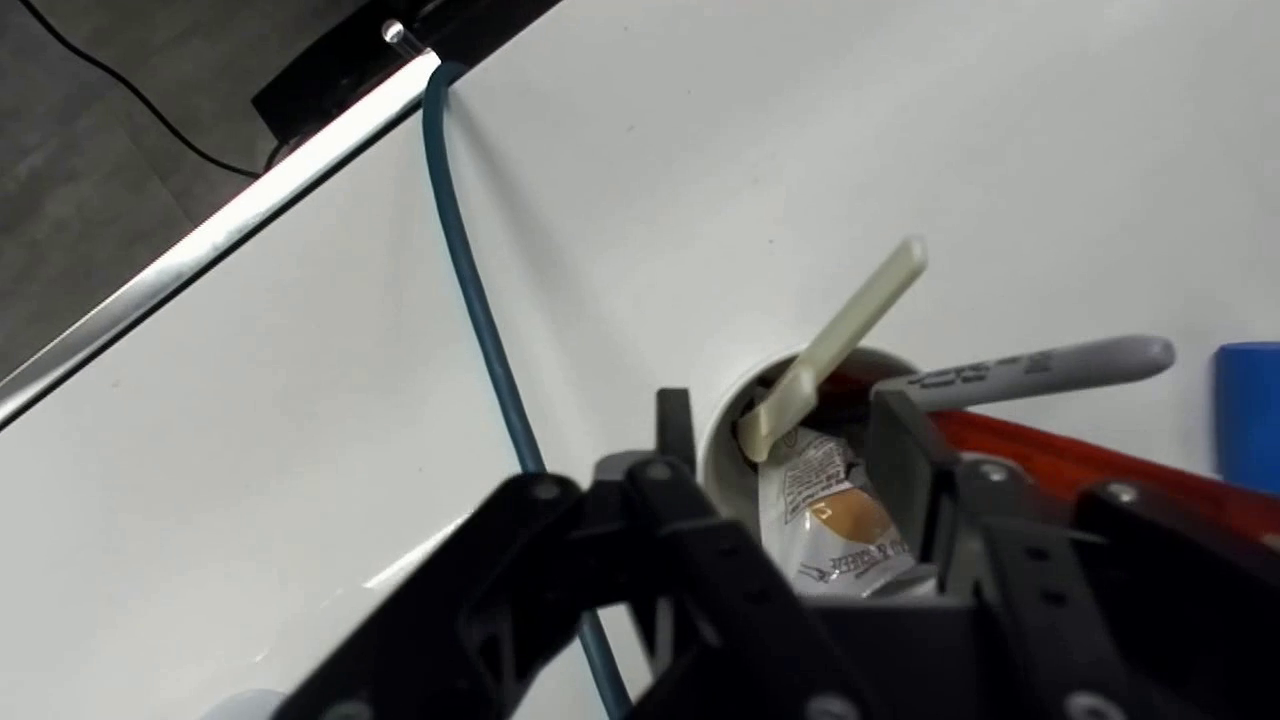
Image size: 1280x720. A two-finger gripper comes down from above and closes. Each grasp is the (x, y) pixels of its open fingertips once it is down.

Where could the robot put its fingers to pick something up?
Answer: [[442, 265], [507, 241]]

